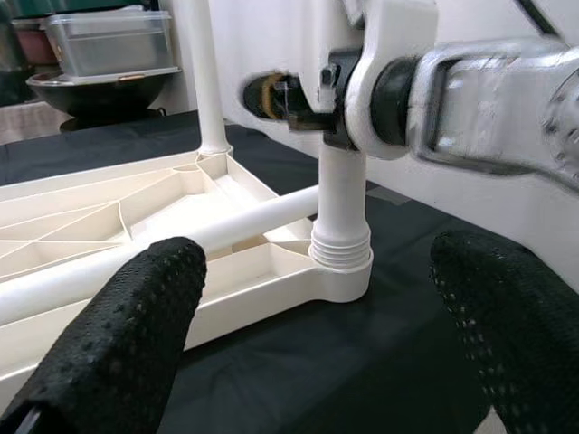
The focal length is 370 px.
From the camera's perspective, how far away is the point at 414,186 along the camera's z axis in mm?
513

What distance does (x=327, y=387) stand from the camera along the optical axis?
26.0 cm

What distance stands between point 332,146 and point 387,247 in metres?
0.181

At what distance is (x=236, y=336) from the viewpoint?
295 millimetres

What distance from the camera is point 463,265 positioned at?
0.084 meters

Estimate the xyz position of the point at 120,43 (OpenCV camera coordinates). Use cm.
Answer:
(-38.7, -39.7, 85.6)

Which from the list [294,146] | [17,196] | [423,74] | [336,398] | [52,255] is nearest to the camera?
[423,74]

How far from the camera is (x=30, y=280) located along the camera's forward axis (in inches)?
10.17

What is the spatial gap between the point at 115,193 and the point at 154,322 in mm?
465

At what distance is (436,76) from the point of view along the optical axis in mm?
163

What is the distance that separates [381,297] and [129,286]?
29.2cm

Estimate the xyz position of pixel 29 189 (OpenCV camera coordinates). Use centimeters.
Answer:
(-32.2, -3.5, 46.4)

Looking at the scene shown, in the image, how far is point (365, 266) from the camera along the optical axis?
0.318m

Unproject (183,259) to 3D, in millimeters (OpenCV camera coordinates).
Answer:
(-25, 10, 86)

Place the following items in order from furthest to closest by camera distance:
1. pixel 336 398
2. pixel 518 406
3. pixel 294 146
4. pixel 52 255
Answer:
1. pixel 294 146
2. pixel 52 255
3. pixel 336 398
4. pixel 518 406

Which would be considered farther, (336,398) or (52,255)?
(52,255)

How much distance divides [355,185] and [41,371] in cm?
25.5

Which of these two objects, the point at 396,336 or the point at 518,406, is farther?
the point at 396,336

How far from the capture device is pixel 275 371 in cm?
26.8

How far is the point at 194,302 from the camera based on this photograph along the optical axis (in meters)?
0.091

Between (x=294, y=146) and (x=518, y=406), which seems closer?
(x=518, y=406)

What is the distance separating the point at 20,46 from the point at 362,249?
1079 millimetres

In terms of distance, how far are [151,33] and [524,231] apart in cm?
86.4
